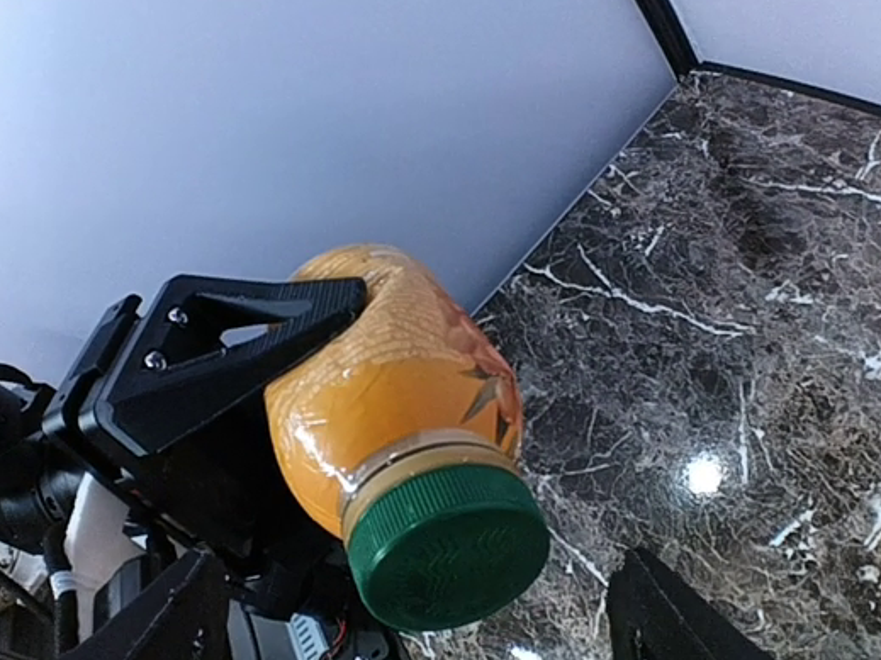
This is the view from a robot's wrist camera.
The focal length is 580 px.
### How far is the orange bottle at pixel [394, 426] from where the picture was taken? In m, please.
Estimated at 0.123 metres.

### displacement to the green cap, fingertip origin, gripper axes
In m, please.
The fingertips need to go 0.006 metres right, 0.000 metres up and 0.009 metres forward.

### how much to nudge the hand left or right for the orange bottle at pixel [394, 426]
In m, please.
Estimate: 0.006 metres left.

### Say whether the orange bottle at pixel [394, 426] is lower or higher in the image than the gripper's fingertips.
In the image, the orange bottle at pixel [394, 426] appears higher than the gripper's fingertips.

